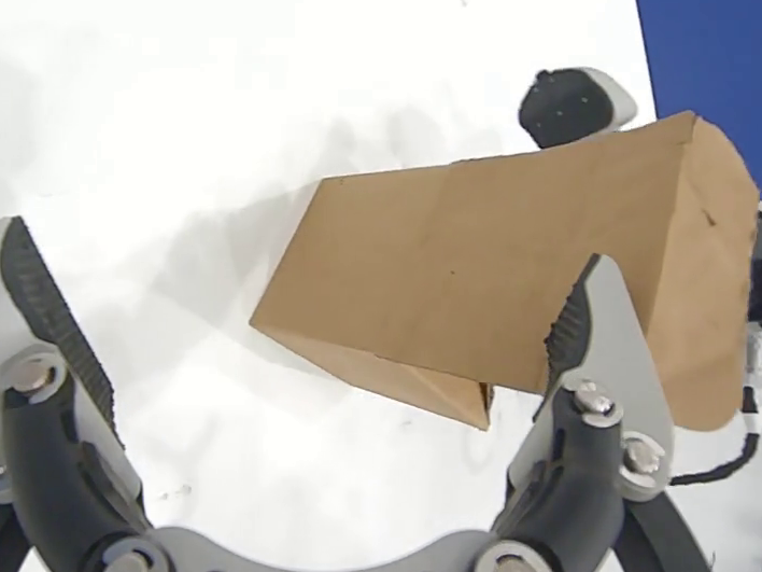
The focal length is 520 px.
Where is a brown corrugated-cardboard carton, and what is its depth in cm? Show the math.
Position in the image: (426, 288)
Endpoints: (278, 267), (749, 272)
Span in pixels = √((749 − 278)² + (272 − 267)²) = 471 px
Real span ≈ 16.7 cm
Distance from the camera = focal length × real span / span in pixels = 520 × 16.7 / 471 = 18.4 cm
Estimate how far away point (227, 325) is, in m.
0.224
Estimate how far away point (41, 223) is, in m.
0.175
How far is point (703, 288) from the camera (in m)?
0.131
